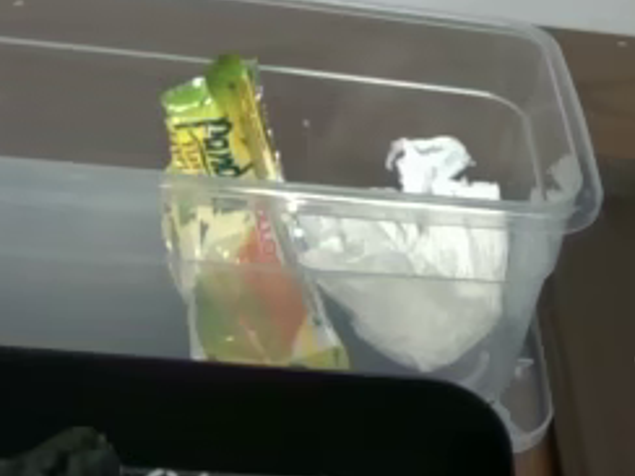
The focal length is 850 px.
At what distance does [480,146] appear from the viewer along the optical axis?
1.193ft

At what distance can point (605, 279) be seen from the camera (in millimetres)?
366

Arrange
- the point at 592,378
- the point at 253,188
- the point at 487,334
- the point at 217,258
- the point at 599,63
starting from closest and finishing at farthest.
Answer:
1. the point at 253,188
2. the point at 217,258
3. the point at 487,334
4. the point at 592,378
5. the point at 599,63

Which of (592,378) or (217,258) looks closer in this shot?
(217,258)

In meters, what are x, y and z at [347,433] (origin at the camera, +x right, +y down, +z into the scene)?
(0.011, 0.061, 0.276)

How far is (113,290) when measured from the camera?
28.7 centimetres

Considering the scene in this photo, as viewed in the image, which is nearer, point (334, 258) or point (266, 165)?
point (334, 258)

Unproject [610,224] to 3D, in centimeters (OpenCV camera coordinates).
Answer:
(14.2, -0.6, 39.7)

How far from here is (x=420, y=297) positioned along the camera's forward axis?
0.281 metres

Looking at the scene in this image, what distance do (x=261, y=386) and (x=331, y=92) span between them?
0.480 ft

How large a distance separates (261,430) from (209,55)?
0.163 meters

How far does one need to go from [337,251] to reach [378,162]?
12.8 centimetres

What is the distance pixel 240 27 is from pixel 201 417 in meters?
0.161

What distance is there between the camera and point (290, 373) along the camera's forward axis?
0.878 feet

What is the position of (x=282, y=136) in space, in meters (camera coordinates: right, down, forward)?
(-0.014, -0.045, 0.384)

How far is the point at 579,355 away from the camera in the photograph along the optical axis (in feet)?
1.081

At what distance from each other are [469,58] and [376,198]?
123mm

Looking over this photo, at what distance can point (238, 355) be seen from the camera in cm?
30.3

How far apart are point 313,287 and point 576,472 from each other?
11.0cm

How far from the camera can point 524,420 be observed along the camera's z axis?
29.9 centimetres

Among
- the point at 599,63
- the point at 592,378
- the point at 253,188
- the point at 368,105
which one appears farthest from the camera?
the point at 599,63

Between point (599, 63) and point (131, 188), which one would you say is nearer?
point (131, 188)

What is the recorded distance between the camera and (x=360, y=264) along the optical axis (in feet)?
0.885
